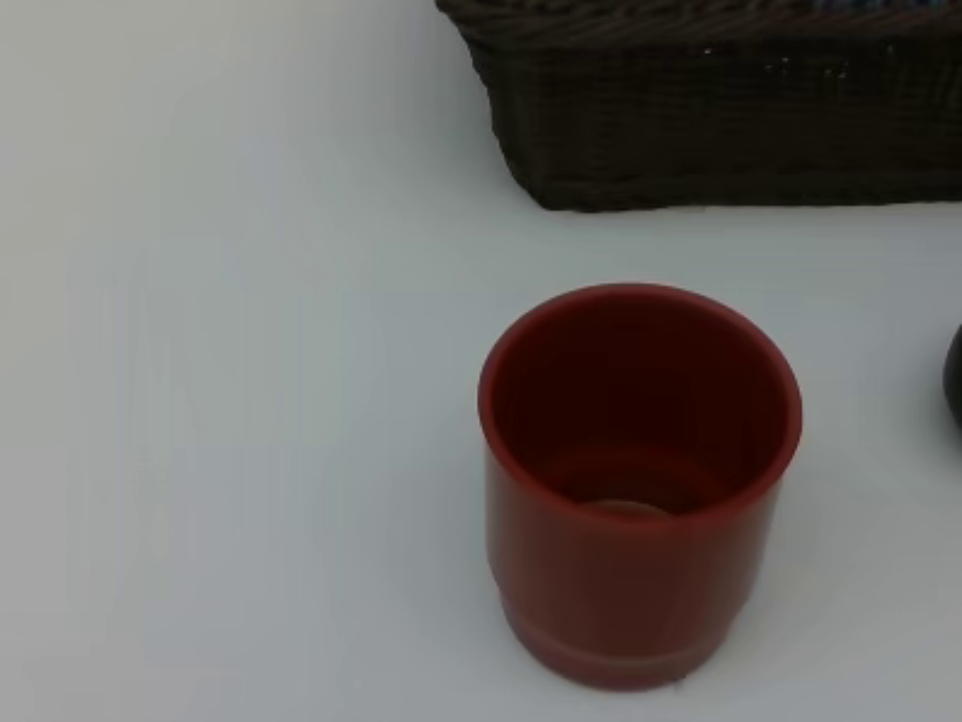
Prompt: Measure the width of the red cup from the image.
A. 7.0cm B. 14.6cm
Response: A. 7.0cm

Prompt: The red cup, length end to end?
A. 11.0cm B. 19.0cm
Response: A. 11.0cm

